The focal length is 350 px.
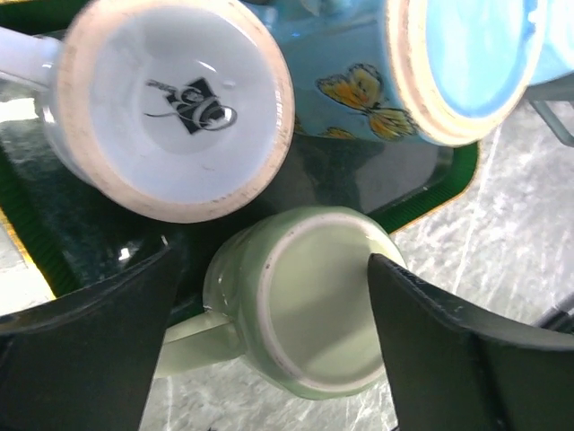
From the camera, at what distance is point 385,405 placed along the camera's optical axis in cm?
35.6

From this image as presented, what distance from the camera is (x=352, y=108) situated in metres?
0.14

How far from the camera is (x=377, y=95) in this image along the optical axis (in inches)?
4.95

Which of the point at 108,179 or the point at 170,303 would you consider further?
the point at 170,303

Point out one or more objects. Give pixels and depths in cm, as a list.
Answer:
- upside-down white mug (175,108): 10.3 cm
- pale green mug (314,305): 13.8 cm
- butterfly-patterned blue mug (448,64): 11.6 cm
- black tray (430,184): 30.2 cm

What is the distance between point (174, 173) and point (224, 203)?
17 millimetres

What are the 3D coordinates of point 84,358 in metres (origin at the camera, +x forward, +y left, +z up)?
(0.082, 0.047, -0.033)

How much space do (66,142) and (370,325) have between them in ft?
0.41

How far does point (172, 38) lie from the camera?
0.09 metres

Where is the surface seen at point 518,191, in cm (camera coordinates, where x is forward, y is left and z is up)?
(38.2, -25.6, 2.9)

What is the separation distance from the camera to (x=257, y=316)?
129mm

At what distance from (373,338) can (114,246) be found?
141 millimetres

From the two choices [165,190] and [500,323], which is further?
[165,190]

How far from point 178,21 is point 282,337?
0.11m

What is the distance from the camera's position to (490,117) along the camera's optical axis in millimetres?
135

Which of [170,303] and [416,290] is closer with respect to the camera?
[416,290]

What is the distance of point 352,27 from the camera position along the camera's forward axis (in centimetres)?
11.9

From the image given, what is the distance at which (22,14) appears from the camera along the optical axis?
139mm
